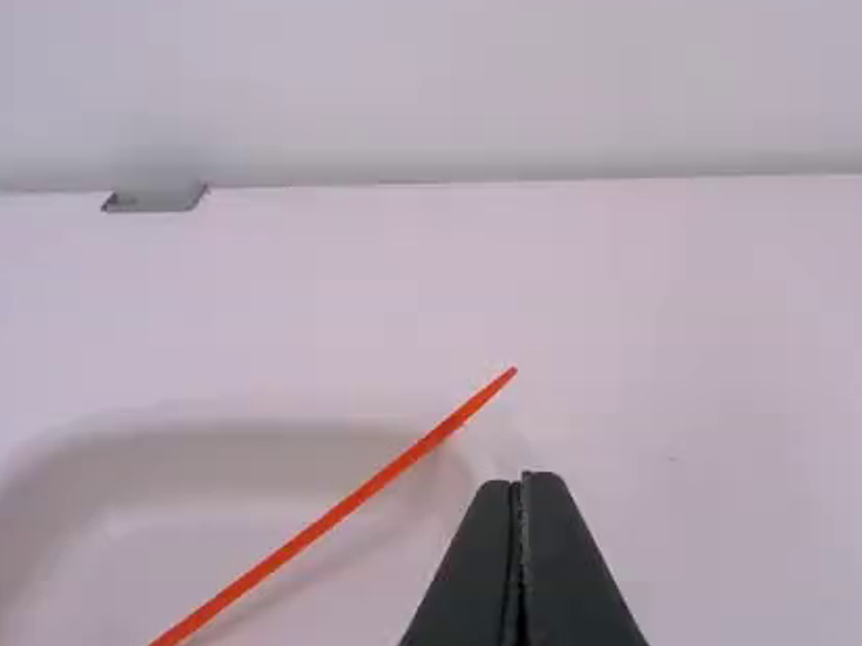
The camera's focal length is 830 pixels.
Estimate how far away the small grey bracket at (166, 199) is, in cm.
58.4
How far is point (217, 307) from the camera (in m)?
0.46
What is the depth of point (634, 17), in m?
0.55
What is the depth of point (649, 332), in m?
0.44
